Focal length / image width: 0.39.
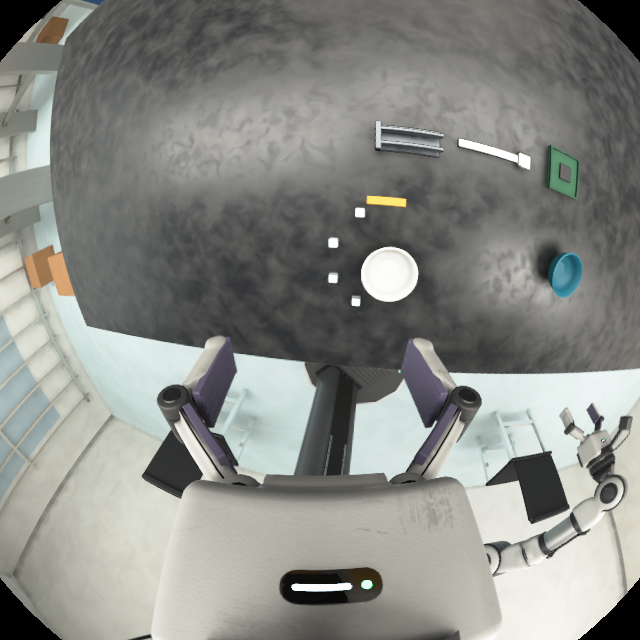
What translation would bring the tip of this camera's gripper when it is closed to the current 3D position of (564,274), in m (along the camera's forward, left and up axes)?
(0.173, -0.475, 0.108)

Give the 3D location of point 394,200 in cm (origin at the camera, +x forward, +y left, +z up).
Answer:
(33.2, -11.2, 18.0)

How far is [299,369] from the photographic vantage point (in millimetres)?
1646

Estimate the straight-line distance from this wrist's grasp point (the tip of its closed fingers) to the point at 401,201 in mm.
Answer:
305

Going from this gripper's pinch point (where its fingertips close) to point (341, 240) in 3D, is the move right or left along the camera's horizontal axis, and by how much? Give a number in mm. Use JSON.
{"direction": "right", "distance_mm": 35}

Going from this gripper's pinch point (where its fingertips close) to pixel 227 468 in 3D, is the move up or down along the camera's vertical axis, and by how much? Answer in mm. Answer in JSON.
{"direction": "down", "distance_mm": 29}

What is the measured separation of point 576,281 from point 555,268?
8.2cm

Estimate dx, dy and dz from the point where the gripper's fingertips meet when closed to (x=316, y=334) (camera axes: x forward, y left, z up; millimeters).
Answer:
(345, 7, -8)

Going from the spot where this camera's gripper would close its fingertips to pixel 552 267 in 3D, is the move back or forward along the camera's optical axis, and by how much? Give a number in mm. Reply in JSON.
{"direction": "forward", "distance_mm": 160}

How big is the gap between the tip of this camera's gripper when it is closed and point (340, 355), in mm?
367

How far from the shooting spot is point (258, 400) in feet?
6.244

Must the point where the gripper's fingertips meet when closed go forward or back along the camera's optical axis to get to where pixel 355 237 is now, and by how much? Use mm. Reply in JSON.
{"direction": "forward", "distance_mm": 240}

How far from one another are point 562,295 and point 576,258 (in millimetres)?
77

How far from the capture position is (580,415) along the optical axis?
1.476 metres

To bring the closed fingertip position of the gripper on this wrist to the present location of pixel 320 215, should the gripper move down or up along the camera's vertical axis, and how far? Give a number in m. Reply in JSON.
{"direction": "up", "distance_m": 0.184}

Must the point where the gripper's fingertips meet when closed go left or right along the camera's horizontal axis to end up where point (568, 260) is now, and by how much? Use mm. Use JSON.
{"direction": "right", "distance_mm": 471}

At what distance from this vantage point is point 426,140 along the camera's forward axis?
272 millimetres

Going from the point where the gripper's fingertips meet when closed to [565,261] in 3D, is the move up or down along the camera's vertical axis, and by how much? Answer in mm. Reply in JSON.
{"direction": "up", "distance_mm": 131}

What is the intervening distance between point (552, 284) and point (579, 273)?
82mm

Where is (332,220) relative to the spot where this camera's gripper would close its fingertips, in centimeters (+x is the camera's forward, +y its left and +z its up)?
(23.3, -2.0, 17.6)
